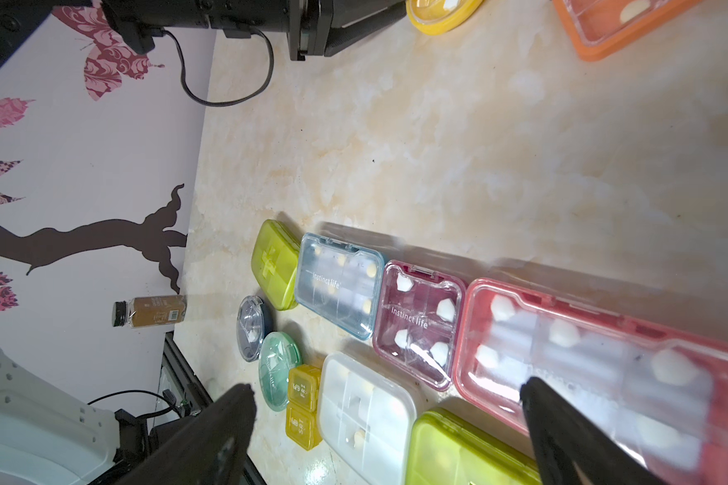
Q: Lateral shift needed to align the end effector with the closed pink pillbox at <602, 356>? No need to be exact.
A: Maybe 10 cm right.
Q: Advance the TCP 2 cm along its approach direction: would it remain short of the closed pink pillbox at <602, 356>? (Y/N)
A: Y.
